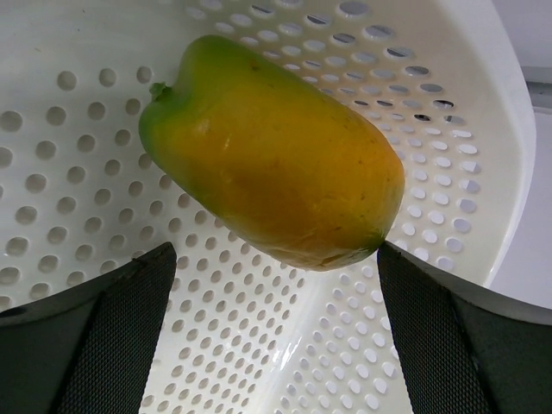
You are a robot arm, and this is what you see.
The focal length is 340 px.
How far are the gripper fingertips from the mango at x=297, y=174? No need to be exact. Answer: Estimated at 6 cm.
